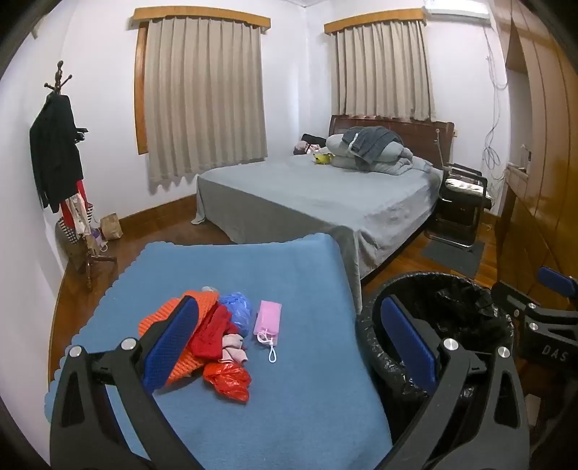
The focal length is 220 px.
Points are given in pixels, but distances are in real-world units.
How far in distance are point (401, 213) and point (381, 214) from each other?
28.5 cm

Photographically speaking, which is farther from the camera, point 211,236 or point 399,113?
point 399,113

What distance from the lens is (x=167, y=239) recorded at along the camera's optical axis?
1.84 meters

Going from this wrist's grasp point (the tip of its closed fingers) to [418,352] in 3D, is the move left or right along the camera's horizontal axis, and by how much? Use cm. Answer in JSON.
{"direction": "right", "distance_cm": 5.4}

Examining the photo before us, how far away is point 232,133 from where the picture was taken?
2.47m

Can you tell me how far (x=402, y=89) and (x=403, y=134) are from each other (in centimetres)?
57.4

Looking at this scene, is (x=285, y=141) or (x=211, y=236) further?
(x=285, y=141)

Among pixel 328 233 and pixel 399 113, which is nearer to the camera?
pixel 328 233

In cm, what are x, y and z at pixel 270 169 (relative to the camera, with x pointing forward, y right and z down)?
(186.0, -17.7, -58.5)

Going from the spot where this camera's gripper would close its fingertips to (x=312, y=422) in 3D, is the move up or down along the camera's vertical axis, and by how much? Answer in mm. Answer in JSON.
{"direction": "down", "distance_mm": 200}

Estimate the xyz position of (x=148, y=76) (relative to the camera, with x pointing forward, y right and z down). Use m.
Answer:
(1.490, -1.491, -1.669)

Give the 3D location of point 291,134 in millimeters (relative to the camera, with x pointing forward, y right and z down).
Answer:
(3173, 1, -1581)

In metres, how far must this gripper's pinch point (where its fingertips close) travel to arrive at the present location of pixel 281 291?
0.33

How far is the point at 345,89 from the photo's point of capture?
8.314 ft

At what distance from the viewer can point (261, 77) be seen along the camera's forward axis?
2371 millimetres

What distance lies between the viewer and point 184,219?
2202 millimetres

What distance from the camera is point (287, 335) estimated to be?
348 millimetres

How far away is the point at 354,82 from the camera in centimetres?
239.0

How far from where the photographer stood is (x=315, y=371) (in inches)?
11.13

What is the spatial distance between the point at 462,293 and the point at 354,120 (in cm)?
289.8

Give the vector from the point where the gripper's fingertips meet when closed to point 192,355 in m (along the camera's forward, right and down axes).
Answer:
(0.123, -0.136, 0.129)

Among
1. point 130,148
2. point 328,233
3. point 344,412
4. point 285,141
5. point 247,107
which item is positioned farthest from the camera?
point 285,141

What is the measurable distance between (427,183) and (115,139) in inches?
118.23

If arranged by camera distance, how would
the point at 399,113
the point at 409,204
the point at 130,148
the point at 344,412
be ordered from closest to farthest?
the point at 344,412
the point at 409,204
the point at 130,148
the point at 399,113

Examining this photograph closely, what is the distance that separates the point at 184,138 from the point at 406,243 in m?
2.43

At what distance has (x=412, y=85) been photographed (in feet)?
6.13

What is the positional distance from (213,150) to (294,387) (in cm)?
263.1
